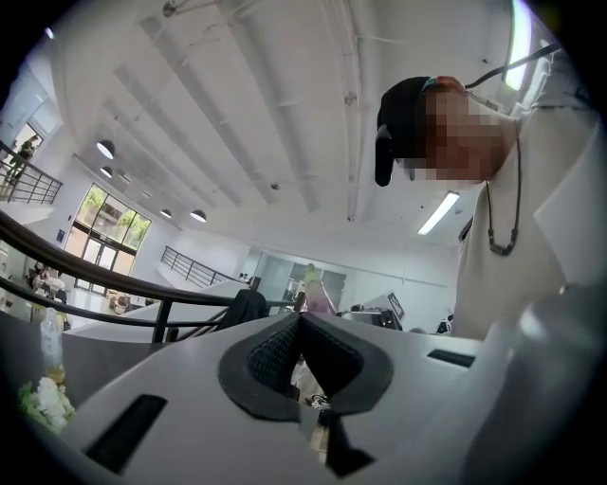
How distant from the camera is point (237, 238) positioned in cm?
497.8

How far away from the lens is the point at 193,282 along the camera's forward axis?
15.354ft

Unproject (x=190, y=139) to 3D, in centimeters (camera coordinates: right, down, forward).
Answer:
(-288.3, -266.9, 266.8)

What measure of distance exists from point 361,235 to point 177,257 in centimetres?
741.4

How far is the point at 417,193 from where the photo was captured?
7.334ft

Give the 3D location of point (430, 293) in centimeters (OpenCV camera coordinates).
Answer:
(303.4, 120.3, 261.5)

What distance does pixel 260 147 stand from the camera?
107.61 inches

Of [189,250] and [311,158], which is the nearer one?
[311,158]

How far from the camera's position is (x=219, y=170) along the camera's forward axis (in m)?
3.700

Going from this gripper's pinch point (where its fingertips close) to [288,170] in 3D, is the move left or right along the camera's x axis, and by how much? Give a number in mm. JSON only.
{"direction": "left", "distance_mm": 307}

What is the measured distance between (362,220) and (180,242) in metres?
7.743

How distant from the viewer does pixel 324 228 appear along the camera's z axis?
13.661 ft

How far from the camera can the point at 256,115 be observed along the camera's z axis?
2.028 m

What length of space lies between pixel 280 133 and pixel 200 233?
5.595 metres

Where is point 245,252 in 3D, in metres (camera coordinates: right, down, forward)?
(-2.000, 0.356, 4.878)

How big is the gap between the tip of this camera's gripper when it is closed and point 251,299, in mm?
1027

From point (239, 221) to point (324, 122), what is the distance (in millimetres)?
4471

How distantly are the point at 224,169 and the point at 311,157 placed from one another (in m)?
2.654

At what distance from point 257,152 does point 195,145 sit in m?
1.865

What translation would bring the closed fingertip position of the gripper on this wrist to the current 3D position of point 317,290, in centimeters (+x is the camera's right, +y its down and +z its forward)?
(1.5, 1.7, 9.3)

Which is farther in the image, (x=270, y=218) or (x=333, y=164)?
(x=270, y=218)

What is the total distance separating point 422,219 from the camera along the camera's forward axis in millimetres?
2683

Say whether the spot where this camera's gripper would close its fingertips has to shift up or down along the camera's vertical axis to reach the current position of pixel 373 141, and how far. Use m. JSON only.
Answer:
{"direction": "up", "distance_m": 1.520}

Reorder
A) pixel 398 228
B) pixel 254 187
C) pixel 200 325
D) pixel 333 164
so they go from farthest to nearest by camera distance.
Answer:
pixel 254 187 → pixel 398 228 → pixel 333 164 → pixel 200 325

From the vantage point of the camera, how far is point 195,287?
4587 millimetres

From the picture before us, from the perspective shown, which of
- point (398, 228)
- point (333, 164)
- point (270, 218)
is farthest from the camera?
point (270, 218)

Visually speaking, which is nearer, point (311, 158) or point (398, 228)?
point (311, 158)
